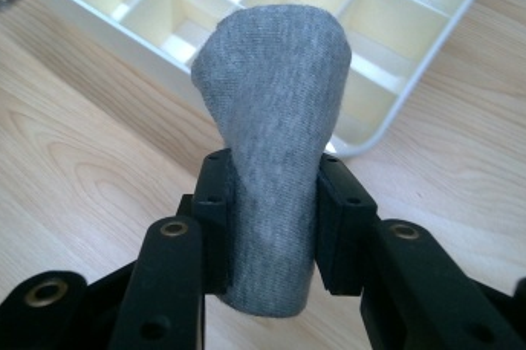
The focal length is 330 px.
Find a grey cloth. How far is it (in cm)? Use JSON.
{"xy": [271, 66], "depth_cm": 8.4}
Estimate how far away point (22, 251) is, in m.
0.23
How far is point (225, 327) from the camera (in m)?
0.20
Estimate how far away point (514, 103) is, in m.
0.23
